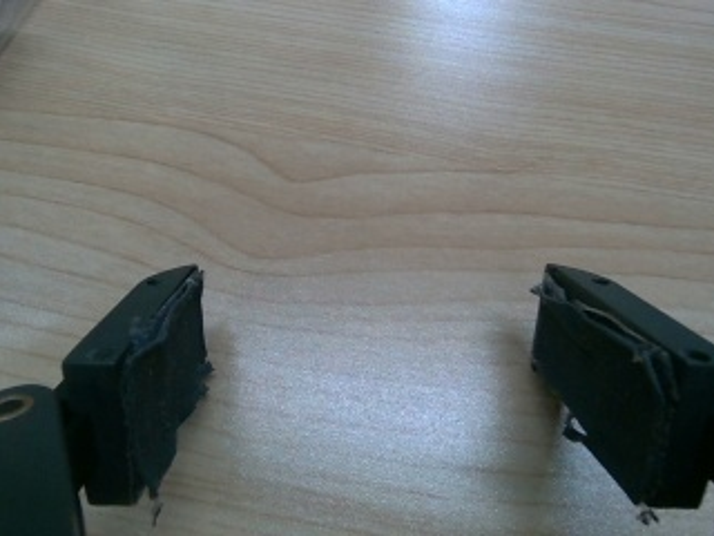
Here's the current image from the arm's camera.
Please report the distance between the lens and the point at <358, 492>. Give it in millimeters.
98 mm
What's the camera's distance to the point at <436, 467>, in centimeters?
10.1 cm
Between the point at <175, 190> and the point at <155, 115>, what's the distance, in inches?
1.2 in
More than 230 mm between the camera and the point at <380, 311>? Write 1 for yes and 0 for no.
0
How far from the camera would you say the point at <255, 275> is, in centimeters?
12.0 cm
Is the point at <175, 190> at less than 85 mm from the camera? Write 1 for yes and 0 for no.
0
